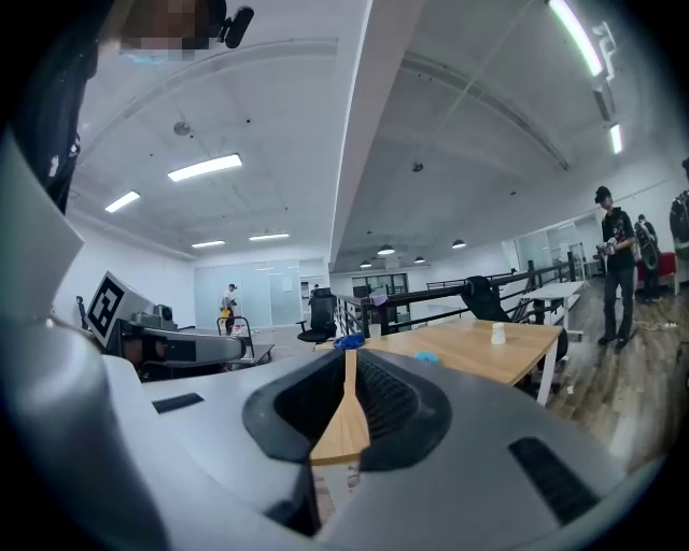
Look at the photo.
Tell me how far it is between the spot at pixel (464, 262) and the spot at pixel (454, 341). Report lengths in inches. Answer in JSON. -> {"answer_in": 238.5}
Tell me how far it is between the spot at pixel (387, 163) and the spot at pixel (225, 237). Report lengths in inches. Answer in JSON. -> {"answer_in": 235.5}
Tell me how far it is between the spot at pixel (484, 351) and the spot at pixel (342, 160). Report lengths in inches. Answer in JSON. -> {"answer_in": 61.6}
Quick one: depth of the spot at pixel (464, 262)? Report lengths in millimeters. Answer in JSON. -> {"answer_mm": 5393}
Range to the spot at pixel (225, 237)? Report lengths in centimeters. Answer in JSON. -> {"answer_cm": 524.5}
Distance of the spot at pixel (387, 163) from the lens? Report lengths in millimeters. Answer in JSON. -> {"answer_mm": 2839}
